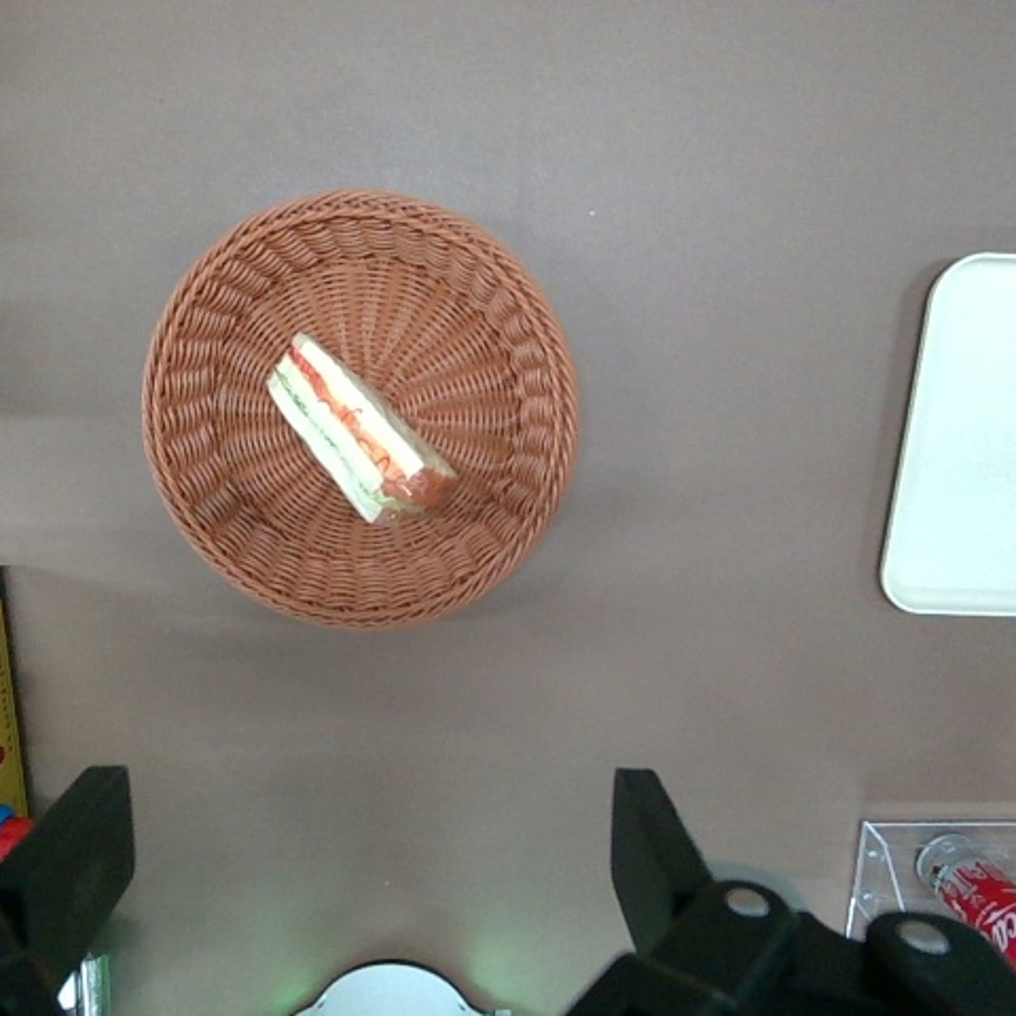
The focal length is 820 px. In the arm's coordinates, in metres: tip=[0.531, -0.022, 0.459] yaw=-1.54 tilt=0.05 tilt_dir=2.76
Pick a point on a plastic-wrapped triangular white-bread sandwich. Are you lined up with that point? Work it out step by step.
Plastic-wrapped triangular white-bread sandwich: at (384, 466)
Where the gripper would land: (427, 488)
Gap right in the picture ≈ -0.026 m
Gap up in the picture ≈ 0.013 m
Picture right, in the arm's axes = (cos(yaw), sin(yaw)) = (cos(-1.54), sin(-1.54)) = (0.031, -1.000)
Picture up, in the arm's axes = (-sin(yaw), cos(yaw)) = (1.000, 0.031)
Move = gap right × picture right + gap up × picture up = -0.026 × (0.031, -1.000) + 0.013 × (1.000, 0.031) = (0.012, 0.026) m
Target = tip + move = (0.531, -0.022) + (0.012, 0.026) = (0.543, 0.004) m
Distance to move = √(0.012² + 0.026²) = 0.029 m
Lined up (within 0.02 m)? 0.029 ≥ 0.02, so no
